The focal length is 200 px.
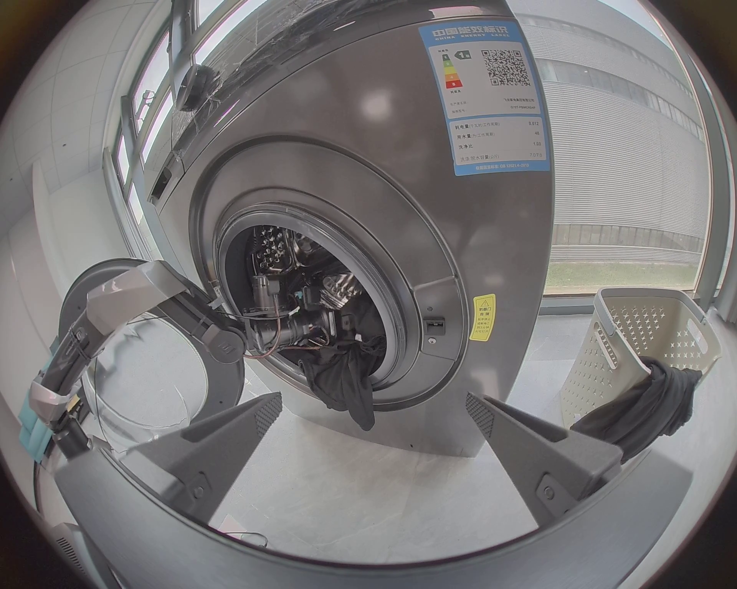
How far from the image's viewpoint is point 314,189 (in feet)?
0.527

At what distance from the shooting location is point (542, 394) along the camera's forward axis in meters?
0.455

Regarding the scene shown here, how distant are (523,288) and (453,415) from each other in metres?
0.241

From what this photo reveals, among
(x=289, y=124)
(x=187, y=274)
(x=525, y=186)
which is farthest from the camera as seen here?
(x=187, y=274)

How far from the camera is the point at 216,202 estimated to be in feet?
0.675

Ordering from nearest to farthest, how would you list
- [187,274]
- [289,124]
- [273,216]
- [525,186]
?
1. [525,186]
2. [289,124]
3. [273,216]
4. [187,274]

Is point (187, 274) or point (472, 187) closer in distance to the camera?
point (472, 187)

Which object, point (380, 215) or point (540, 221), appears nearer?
point (540, 221)

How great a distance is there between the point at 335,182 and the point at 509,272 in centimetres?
15.7

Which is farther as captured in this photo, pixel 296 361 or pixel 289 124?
pixel 296 361

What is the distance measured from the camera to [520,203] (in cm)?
10.7

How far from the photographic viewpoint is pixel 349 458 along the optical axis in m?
0.464

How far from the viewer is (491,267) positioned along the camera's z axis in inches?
5.49

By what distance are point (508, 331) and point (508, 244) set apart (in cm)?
8.6

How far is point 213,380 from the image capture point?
0.337 meters

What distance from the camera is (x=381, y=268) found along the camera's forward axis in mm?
185

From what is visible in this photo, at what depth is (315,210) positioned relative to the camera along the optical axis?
0.568ft

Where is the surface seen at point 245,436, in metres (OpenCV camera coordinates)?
(-0.051, 0.058, 0.062)

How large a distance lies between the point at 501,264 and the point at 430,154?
9.4 centimetres

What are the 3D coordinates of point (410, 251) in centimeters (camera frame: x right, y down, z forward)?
(3.3, -3.6, 16.4)

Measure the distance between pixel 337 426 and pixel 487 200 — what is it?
0.610 m

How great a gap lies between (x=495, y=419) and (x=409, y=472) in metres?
0.522

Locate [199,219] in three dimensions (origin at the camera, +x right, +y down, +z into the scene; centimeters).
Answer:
(-25.7, -11.1, 23.2)
